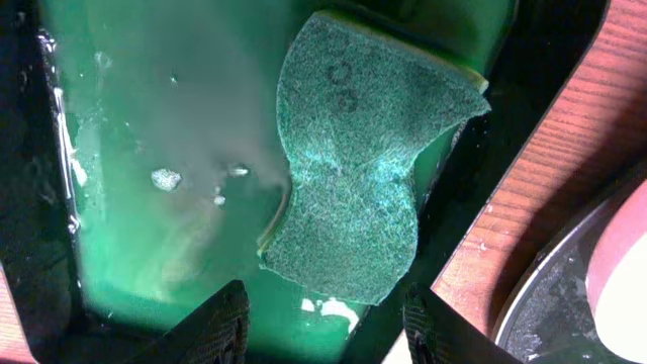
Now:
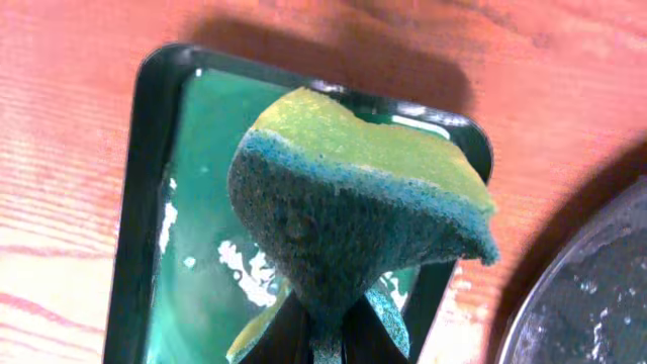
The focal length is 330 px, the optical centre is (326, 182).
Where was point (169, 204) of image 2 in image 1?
[60, 91]
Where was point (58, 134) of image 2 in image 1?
out of view
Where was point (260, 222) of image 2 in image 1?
on the gripper
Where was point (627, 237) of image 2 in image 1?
out of view
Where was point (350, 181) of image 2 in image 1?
moved
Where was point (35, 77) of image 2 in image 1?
out of view
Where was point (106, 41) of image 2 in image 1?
out of view
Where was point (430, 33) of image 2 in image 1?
out of view
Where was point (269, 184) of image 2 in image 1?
moved
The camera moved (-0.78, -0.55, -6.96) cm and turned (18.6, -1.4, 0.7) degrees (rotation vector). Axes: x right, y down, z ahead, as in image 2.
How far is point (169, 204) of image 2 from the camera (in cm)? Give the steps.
Same point in image 1: (60, 91)
Lens distortion: small
Without the rotation = (60, 91) rotated by (-18.6, 1.4, -0.7) degrees = (81, 204)
Parallax in x = 81 - 169 = -88 px
Pixels from centre = 81 - 326 = -245 px
Depth = (focal length * move right - pixels from centre * move ahead) / parallax = (330 * (-0.78) - (-245) * (-6.96)) / (-88) = (-257.4 - 1705.2) / (-88) = -1962.6 / (-88) = 22.3 cm
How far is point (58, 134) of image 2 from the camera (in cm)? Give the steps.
Same point in image 1: out of view, so can't triangulate
Estimated depth ~ 22.0 cm
